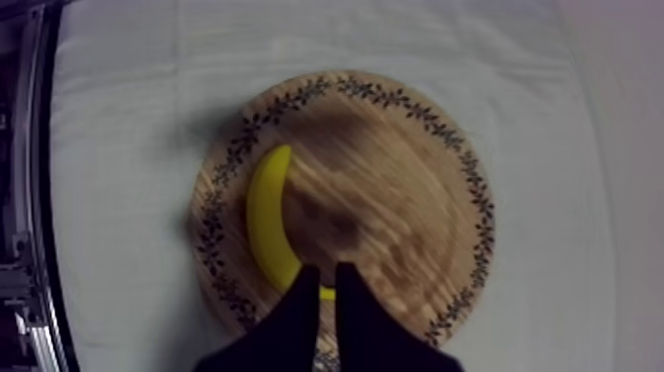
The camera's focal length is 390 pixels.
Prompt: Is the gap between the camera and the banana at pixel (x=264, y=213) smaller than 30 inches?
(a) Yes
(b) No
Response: (a) Yes

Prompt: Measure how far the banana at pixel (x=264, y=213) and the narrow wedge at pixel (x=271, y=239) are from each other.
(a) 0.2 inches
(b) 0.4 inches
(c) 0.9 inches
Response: (c) 0.9 inches

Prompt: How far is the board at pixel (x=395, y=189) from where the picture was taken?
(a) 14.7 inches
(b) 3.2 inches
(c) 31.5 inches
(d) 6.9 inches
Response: (a) 14.7 inches

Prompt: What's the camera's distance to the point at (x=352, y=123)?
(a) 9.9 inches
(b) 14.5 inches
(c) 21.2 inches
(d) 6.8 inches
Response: (b) 14.5 inches

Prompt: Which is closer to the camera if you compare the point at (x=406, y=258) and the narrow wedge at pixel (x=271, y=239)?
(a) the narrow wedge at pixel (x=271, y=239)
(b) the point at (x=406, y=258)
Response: (a) the narrow wedge at pixel (x=271, y=239)

